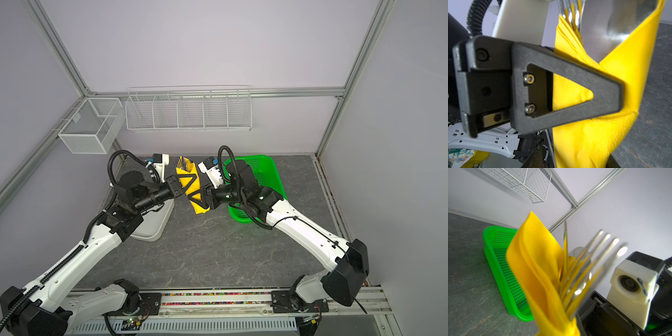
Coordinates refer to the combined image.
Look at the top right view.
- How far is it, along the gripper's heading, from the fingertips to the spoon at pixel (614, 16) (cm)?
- 0.7 centimeters
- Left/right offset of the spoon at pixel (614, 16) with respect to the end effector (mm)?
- 24 millimeters to the right
